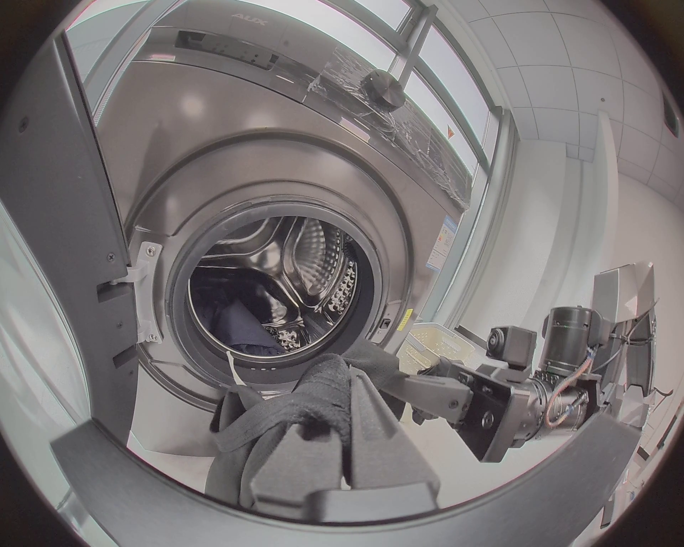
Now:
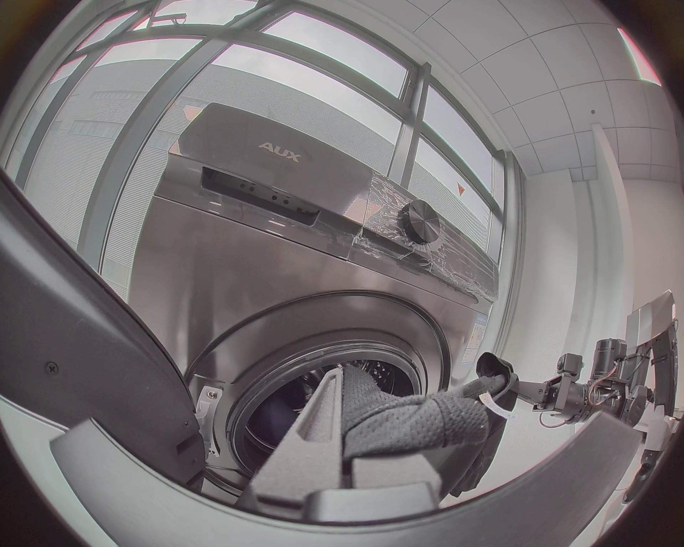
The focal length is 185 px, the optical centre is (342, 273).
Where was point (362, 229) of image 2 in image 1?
[320, 77]
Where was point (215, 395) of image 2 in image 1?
[154, 252]
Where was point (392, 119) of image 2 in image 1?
[385, 49]
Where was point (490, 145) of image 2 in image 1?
[488, 98]
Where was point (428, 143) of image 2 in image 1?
[421, 79]
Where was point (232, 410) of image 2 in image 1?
[171, 268]
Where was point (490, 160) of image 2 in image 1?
[486, 113]
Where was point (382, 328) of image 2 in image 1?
[338, 190]
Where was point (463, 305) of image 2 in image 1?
[430, 195]
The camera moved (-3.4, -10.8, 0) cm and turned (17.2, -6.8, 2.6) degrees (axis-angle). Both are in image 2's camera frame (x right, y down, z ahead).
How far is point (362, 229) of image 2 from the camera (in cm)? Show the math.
Match in image 1: (320, 77)
Lens distortion: too large to triangulate
Depth by eye ≈ 19.3 cm
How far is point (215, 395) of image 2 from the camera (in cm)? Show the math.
Match in image 1: (154, 252)
Lens distortion: too large to triangulate
Depth by eye ≈ 16.1 cm
